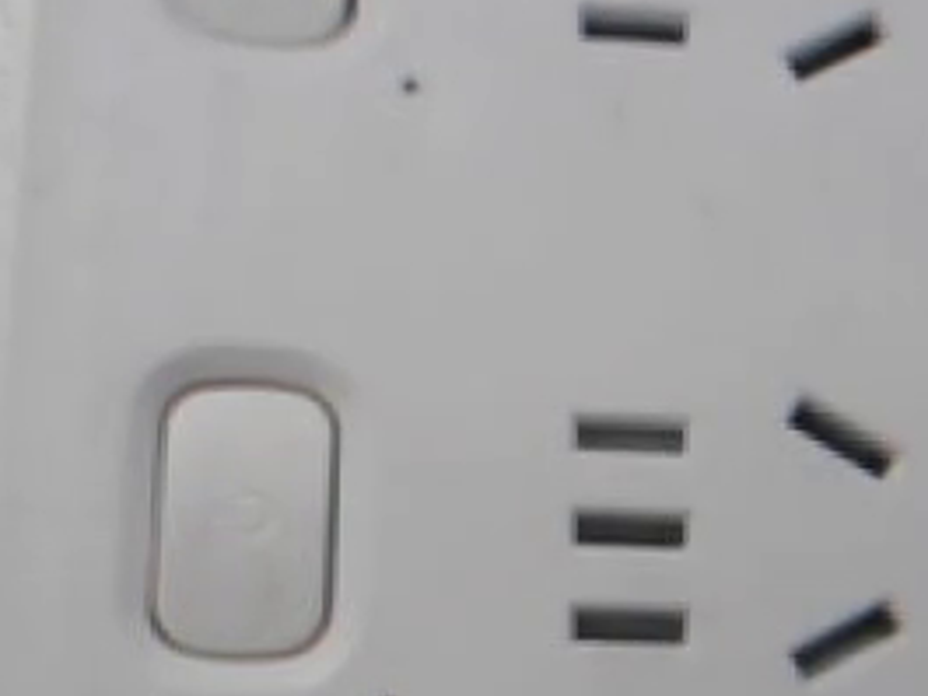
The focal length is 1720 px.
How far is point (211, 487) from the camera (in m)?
0.11
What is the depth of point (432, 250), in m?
0.11
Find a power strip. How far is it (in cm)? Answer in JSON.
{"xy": [527, 589], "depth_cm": 11.0}
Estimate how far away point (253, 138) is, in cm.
11.5
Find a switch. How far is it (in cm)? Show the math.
Location: (246, 477)
Edge pixels: (239, 656), (248, 387)
Size in the image = sqrt((248 - 239)**2 + (656 - 387)**2) = 269 px
Physical size ~ 1.7 cm
Depth = focal length * physical size / size in the image = 1720 * 1.7 / 269 = 10.9 cm
